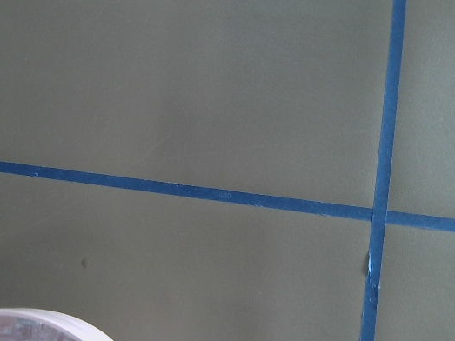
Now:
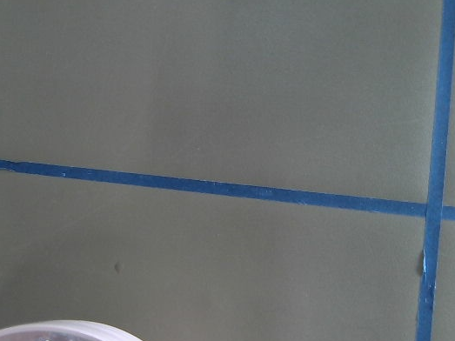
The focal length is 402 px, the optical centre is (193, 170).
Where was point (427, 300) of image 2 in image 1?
[371, 299]
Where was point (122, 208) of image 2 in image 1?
[90, 207]
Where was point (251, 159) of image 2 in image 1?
[213, 163]
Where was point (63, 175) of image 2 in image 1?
[36, 174]
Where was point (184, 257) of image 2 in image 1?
[147, 255]
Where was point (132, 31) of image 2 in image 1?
[106, 41]
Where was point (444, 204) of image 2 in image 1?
[388, 209]
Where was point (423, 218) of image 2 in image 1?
[369, 222]
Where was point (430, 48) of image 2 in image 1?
[378, 64]
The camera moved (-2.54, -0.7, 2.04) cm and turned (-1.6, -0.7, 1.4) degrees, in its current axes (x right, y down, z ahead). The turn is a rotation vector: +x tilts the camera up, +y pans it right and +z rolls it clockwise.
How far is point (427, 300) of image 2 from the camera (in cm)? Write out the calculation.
In image 1: (371, 299)
Lens distortion: small
Corrected for the turn = (371, 299) rotated by (1.6, 0.7, -1.4) degrees = (378, 283)
Disparity in x = 378 - 427 = -49 px
Pixels from centre = 378 - 193 = 185 px
Depth = (focal length * move right - pixels from centre * move ahead) / disparity = (402 * (-2.54) - 185 * 2.04) / (-49) = (-1021.08 - 377.4) / (-49) = -1398.48 / (-49) = 28.5 cm
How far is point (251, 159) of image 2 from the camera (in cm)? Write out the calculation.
In image 1: (213, 163)
Lens distortion: small
Corrected for the turn = (213, 163) rotated by (1.6, 0.7, -1.4) degrees = (218, 151)
Disparity in x = 218 - 251 = -33 px
Pixels from centre = 218 - 193 = 25 px
Depth = (focal length * move right - pixels from centre * move ahead) / disparity = (402 * (-2.54) - 25 * 2.04) / (-33) = (-1021.08 - 51) / (-33) = -1072.08 / (-33) = 32.5 cm
